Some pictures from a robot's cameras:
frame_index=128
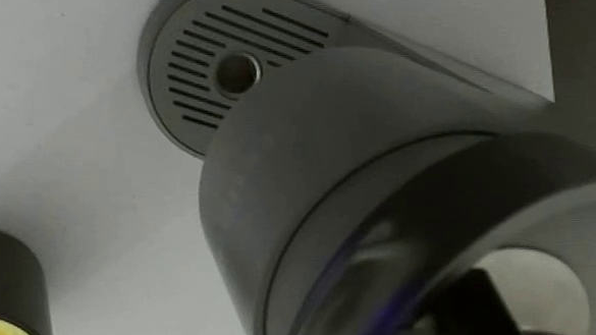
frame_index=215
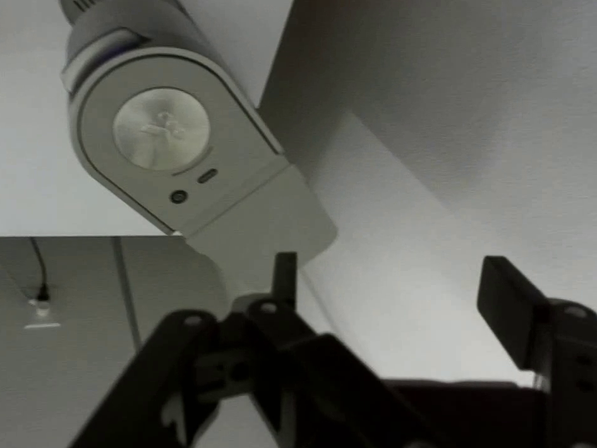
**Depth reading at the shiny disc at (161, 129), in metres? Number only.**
0.308

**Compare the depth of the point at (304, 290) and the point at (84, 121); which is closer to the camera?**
point at (84, 121)

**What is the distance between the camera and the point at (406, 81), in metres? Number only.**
0.698

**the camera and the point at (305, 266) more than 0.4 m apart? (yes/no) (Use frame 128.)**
No

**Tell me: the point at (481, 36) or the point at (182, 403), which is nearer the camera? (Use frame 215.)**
point at (182, 403)

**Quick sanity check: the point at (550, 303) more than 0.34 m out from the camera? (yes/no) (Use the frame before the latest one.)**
No

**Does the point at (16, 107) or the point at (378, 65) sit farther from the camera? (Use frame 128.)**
point at (16, 107)

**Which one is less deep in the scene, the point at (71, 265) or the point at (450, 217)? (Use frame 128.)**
point at (450, 217)

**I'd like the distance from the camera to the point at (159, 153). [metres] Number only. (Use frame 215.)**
0.317

